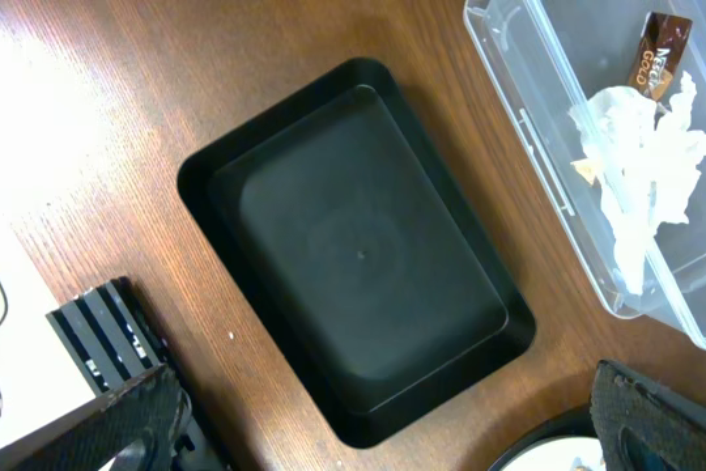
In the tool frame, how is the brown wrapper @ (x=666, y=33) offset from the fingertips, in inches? right by 9.2 inches, up by 2.8 inches, forward by 12.7 inches
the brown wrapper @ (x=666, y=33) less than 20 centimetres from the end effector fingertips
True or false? false
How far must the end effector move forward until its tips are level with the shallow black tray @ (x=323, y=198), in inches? around 10.6 inches
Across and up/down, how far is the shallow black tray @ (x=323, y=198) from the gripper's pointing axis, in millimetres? left by 56 millimetres, down by 58 millimetres
